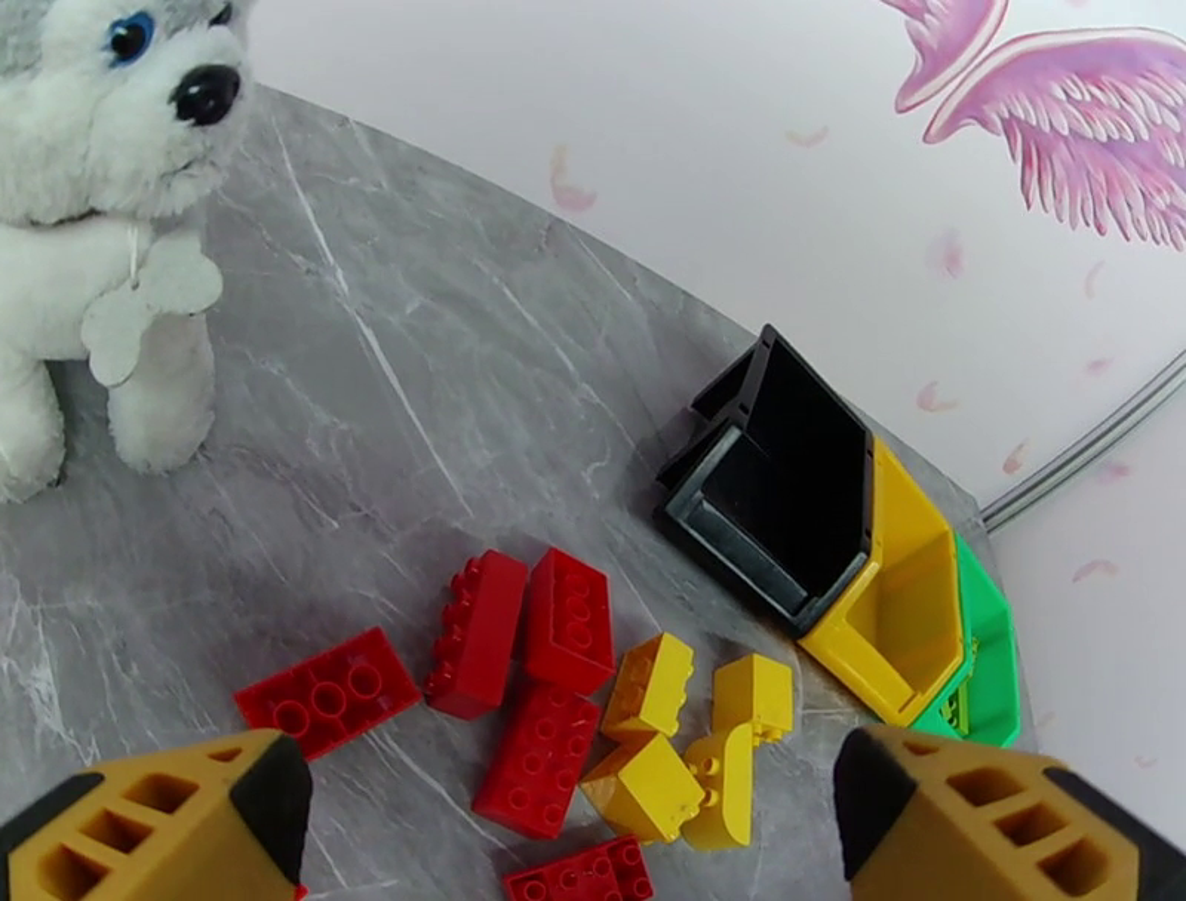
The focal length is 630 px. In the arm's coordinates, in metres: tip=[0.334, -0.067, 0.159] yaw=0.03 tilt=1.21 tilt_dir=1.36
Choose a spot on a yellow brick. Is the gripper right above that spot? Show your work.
Yellow brick: pixel (648, 695)
Spot straight below the gripper: (355, 812)
Error right in the image ≈ 0.114 m
Error up in the image ≈ 0.063 m
Image right, in the arm's axes = (cos(yaw), sin(yaw)) = (cos(0.03), sin(0.03)) = (1.000, 0.030)
Image up, in the arm's axes = (-sin(yaw), cos(yaw)) = (-0.030, 1.000)
Move = error right * image right + error up * image up = 0.114 * (1.000, 0.030) + 0.063 * (-0.030, 1.000) = (0.112, 0.066) m
Goal = tip + move = (0.334, -0.067) + (0.112, 0.066) = (0.446, -0.001) m
Distance to move = sqrt(0.112^2 + 0.066^2) = 0.130 m
Lined up (within 0.02 m)? 0.130 >= 0.02, so no
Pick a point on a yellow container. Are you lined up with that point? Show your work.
Yellow container: pixel (903, 624)
Spot straight below the gripper: (355, 812)
Error right in the image ≈ 0.374 m
Error up in the image ≈ 0.143 m
Image right, in the arm's axes = (cos(yaw), sin(yaw)) = (cos(0.03), sin(0.03)) = (1.000, 0.030)
Image up, in the arm's axes = (-sin(yaw), cos(yaw)) = (-0.030, 1.000)
Move = error right * image right + error up * image up = 0.374 * (1.000, 0.030) + 0.143 * (-0.030, 1.000) = (0.370, 0.154) m
Goal = tip + move = (0.334, -0.067) + (0.370, 0.154) = (0.704, 0.087) m
Distance to move = sqrt(0.370^2 + 0.154^2) = 0.401 m
Lined up (within 0.02 m)? 0.401 >= 0.02, so no
